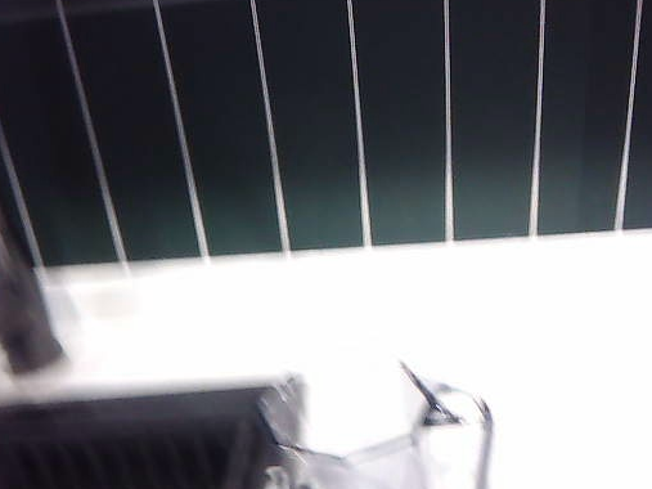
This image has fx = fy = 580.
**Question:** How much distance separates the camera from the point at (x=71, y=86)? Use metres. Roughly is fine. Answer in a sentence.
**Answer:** Looking through the camera, the point at (x=71, y=86) is about 0.51 metres away.

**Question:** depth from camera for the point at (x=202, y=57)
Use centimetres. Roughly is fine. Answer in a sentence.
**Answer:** The distance between the lens and the point at (x=202, y=57) is 50 centimetres.

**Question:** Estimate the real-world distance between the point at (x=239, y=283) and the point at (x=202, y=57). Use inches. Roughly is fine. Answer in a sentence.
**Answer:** The direct distance between the point at (x=239, y=283) and the point at (x=202, y=57) works out to 8 inches.

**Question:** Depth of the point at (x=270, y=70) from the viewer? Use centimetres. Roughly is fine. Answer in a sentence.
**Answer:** The depth of the point at (x=270, y=70) is 50 centimetres.

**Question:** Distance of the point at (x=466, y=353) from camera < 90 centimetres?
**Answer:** Yes

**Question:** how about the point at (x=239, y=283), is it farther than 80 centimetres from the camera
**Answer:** No

